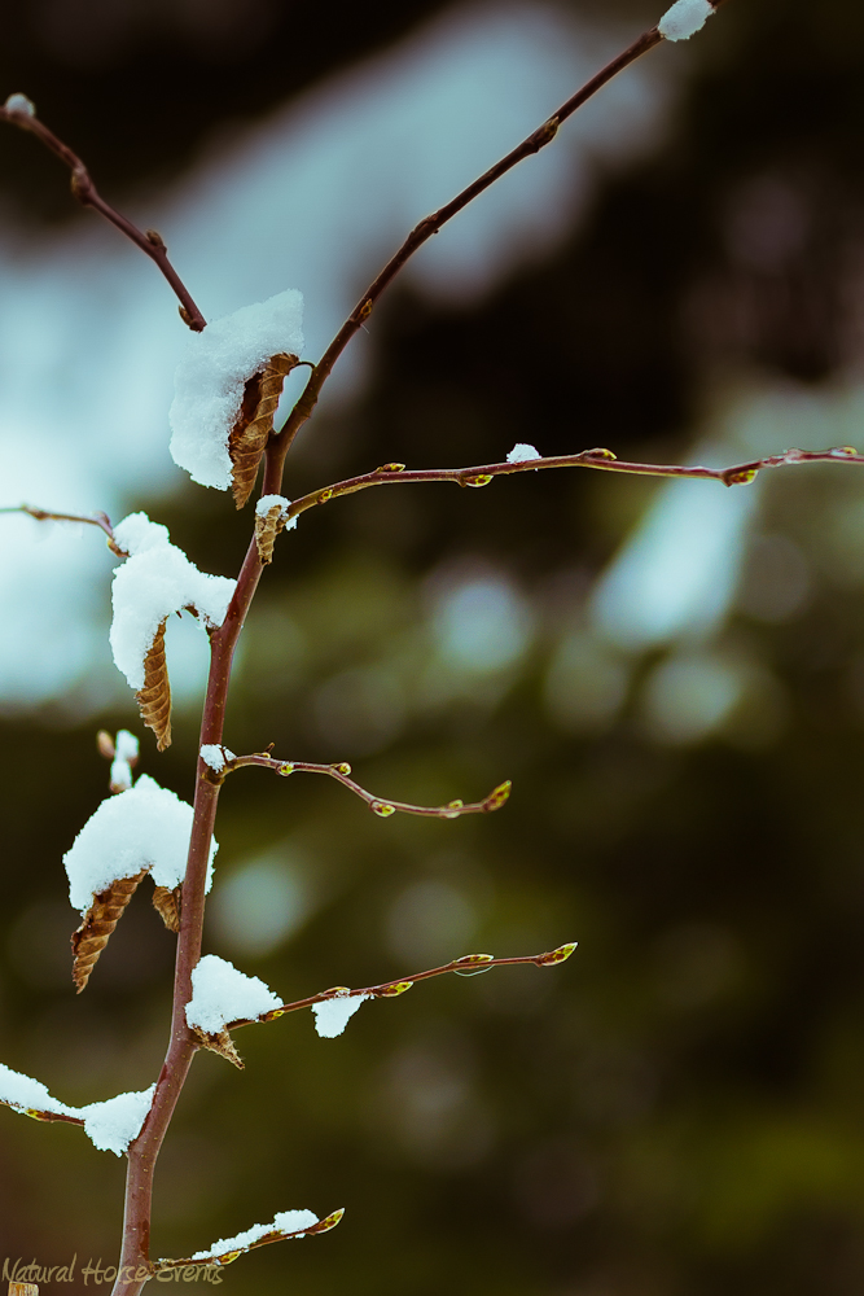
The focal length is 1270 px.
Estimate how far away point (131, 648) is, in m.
0.280
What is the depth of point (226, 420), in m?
0.273
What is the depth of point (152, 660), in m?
0.281
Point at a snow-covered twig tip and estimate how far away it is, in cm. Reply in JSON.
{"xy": [258, 1238], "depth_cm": 29.6}
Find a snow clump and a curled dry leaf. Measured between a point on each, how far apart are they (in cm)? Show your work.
Snow clump: pixel (226, 381), depth ≈ 27.1 cm
Curled dry leaf: pixel (255, 424), depth ≈ 26.9 cm
Difference across the image ≈ 1.2 cm
Depth difference = 27.1 − 26.9 = 0.2 cm
Total distance = √(difference across the image² + depth difference²) = √(1.2² + 0.2²) = 1.2 cm
